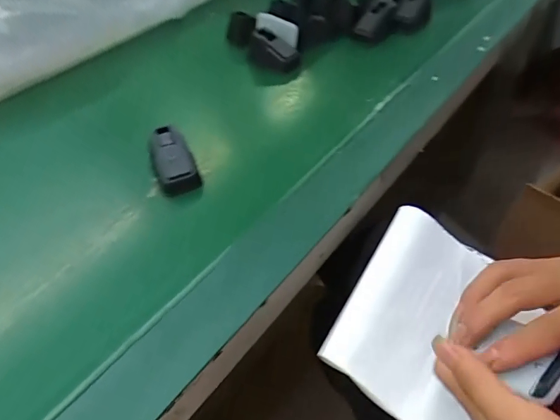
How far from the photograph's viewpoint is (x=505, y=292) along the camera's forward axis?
10.51 inches

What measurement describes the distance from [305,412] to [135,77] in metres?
0.758

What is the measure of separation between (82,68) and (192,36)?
0.934ft

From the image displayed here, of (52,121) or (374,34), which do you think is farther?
(52,121)

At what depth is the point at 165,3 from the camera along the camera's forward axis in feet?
2.464

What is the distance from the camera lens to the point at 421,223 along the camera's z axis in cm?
38.5

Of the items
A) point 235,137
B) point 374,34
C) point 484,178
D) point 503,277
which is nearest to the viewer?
point 503,277

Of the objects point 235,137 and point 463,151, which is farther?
point 463,151

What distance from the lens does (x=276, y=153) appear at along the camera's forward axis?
41.88 inches

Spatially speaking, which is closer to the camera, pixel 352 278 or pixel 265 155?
pixel 352 278

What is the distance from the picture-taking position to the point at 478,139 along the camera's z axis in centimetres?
132.1

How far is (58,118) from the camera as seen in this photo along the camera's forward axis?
2.865 feet

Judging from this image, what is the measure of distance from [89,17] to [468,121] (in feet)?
3.432

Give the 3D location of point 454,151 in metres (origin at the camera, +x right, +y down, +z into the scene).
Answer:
(0.575, -0.192, 1.332)

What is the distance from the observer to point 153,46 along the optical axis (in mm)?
770

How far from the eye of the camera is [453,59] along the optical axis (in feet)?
2.167

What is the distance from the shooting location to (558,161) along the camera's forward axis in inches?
60.58

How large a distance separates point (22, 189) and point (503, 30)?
1.092 meters

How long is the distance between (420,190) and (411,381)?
49.19 inches

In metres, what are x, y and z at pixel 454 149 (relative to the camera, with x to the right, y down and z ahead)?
(0.570, -0.197, 1.321)

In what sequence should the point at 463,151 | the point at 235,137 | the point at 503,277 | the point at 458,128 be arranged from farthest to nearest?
the point at 463,151
the point at 458,128
the point at 235,137
the point at 503,277

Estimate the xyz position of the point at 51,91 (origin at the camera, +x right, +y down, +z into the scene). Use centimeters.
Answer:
(-47.3, -24.5, 84.0)

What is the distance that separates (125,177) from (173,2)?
0.430 metres
